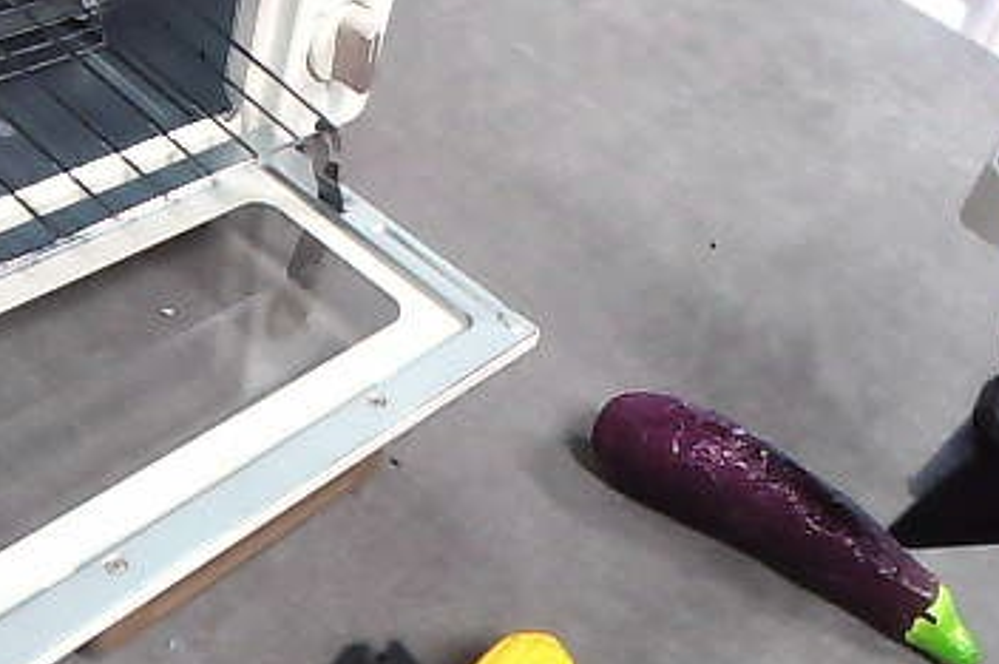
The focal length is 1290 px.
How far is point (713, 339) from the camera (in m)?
0.613
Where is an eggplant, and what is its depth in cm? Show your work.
Position in the image: (671, 452)
Opposite edges: (599, 413), (956, 607)
Apparent size = sqrt((956 - 599)^2 + (607 - 413)^2) = 406 px
Physical size: about 15.4 cm
Distance from the camera = focal length * physical size / apparent size = 1290 * 15.4 / 406 = 48.9 cm
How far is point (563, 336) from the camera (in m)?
0.591
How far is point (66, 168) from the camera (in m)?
0.554
